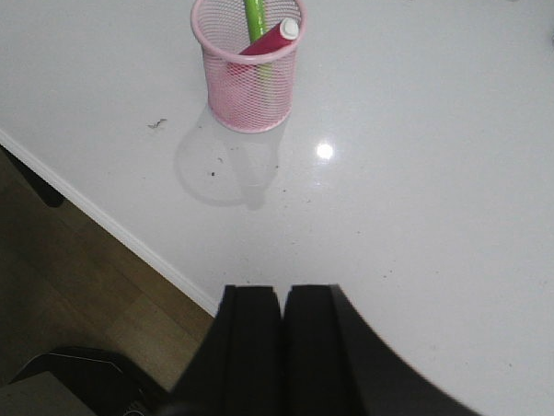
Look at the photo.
Q: The point at (17,373) is how far from the camera? Round it.
A: That's 107 cm.
Q: Check whether the distance from the camera to the point at (208,401) is below 5 cm. Yes or no?
A: no
Q: Find the distance between the point at (508,230) and the camera. Round it.
A: Its depth is about 39 cm.
Q: Tell me if the point at (51,67) is beyond 65 cm from the camera. Yes or no?
A: no
Q: Estimate the distance between the camera and the point at (218,271). Round it.
A: The depth is 36 cm.
